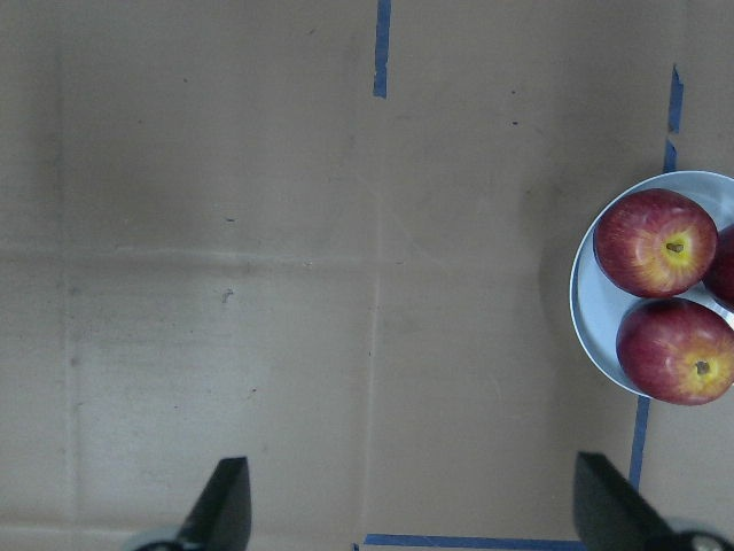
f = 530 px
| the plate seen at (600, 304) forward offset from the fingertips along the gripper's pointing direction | 27.2 centimetres |
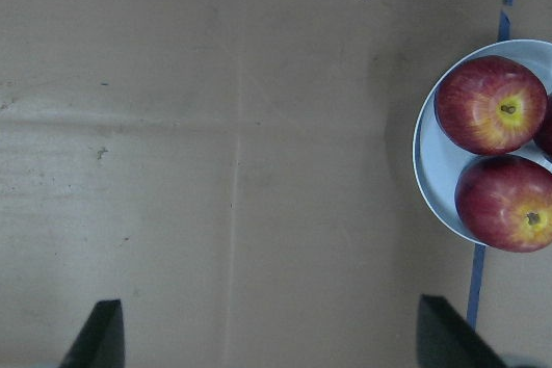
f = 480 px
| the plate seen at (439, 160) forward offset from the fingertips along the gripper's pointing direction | 27.2 centimetres |
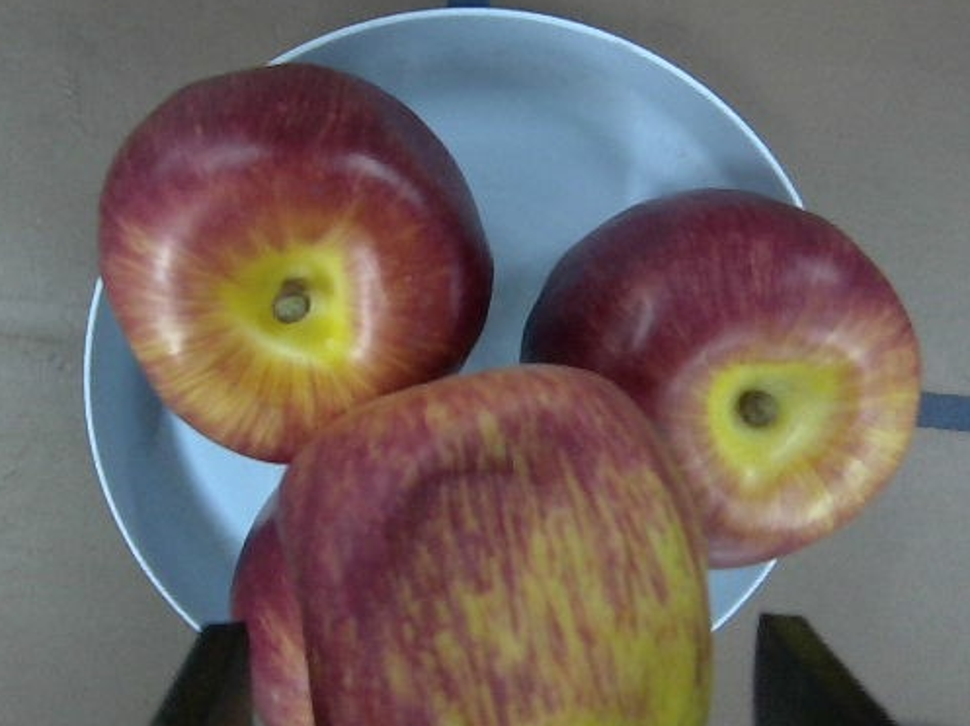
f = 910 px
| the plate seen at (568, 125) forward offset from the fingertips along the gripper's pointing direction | 6.6 centimetres |
